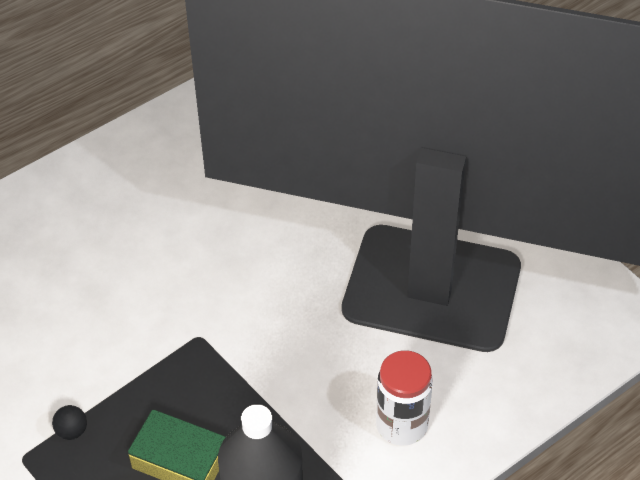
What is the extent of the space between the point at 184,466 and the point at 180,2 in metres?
1.709

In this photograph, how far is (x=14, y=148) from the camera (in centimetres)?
286.9

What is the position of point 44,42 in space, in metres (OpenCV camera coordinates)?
(-0.613, -0.439, 3.067)

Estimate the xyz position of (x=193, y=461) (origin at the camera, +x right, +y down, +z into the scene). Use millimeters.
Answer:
(-152, 265, 1653)

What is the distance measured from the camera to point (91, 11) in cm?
312.8

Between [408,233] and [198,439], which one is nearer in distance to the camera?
[198,439]

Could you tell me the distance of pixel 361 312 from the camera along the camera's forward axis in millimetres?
1827

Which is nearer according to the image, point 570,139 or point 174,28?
point 570,139

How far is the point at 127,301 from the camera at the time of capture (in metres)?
1.854

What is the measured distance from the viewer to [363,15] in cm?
150.8

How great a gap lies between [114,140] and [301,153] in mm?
429

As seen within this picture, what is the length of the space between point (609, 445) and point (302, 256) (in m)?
0.816

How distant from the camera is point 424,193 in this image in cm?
166.8

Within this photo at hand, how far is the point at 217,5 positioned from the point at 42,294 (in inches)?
20.66

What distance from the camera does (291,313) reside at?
1.839m

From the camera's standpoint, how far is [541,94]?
152.7cm

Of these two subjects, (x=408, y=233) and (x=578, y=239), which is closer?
(x=578, y=239)
